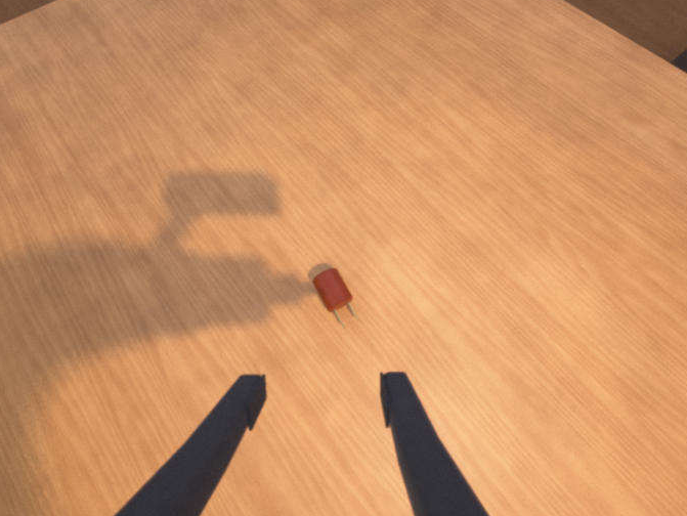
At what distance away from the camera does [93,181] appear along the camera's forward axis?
0.928 ft

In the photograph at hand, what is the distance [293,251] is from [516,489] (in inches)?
10.08

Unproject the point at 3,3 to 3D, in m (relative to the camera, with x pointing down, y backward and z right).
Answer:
(-1.379, -1.500, -1.844)

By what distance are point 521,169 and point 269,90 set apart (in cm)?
29.6

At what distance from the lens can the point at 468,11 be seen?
35.5cm

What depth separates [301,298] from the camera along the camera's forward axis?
238 millimetres

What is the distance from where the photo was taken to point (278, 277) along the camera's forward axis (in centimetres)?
24.5

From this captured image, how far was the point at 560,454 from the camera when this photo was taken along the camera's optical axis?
19.5cm

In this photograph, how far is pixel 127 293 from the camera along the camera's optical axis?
0.801 feet

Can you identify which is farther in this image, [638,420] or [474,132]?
[474,132]

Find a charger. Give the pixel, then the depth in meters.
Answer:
(333, 291), 0.212 meters

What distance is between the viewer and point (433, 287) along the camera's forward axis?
23.8cm

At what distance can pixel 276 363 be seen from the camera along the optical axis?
22.2cm

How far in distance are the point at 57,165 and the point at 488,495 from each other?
1.646 feet

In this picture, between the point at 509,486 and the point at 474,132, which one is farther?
the point at 474,132

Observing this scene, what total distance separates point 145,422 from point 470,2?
59.7cm

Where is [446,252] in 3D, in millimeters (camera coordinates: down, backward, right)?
(-5, -249, 98)
